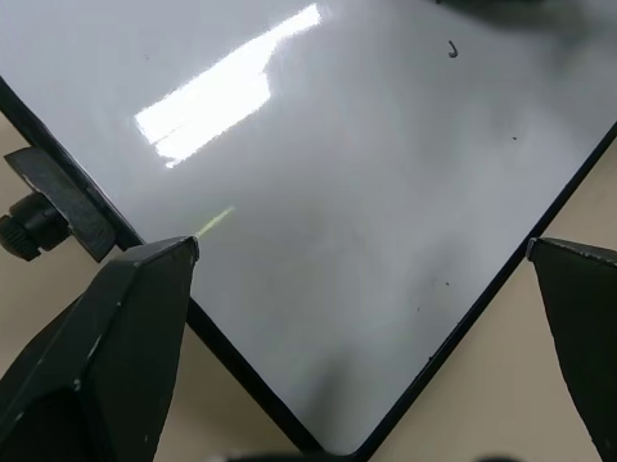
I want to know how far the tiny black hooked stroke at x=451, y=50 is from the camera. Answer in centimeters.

Looks like 16.9 centimeters.

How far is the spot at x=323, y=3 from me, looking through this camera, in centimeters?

The depth is 15.2 centimeters.

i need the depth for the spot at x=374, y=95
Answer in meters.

0.156 meters, roughly.

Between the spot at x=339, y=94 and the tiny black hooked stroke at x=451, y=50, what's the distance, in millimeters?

47 millimeters or so.

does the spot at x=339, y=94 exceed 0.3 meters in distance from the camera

Nope.

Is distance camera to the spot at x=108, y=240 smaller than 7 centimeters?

Nope.

